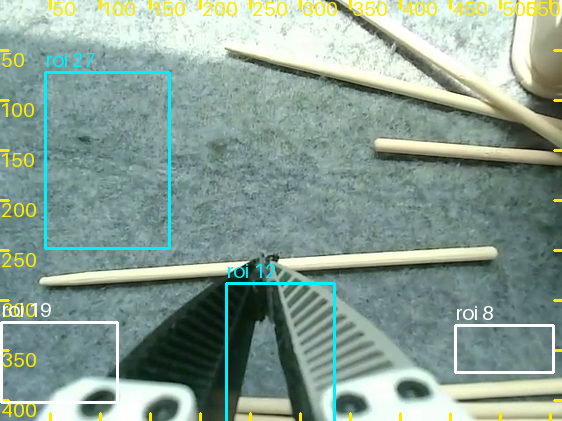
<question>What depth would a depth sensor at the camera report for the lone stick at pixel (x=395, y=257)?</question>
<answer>0.16 m</answer>
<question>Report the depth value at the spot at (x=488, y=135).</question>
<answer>0.17 m</answer>
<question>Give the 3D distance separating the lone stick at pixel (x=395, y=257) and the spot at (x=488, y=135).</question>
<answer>0.07 m</answer>
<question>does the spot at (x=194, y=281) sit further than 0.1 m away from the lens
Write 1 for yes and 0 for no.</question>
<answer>1</answer>
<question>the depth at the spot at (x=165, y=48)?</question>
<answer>0.19 m</answer>
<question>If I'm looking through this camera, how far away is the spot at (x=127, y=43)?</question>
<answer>0.19 m</answer>
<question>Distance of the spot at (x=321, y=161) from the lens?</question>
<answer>0.17 m</answer>
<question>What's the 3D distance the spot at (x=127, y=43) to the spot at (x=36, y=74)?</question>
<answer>0.05 m</answer>
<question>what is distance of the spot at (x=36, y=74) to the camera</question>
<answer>0.19 m</answer>
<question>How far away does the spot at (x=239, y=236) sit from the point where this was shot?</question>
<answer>0.17 m</answer>
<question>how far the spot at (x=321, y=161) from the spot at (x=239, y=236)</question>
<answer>0.05 m</answer>
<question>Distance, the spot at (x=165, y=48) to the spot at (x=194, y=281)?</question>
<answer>0.11 m</answer>
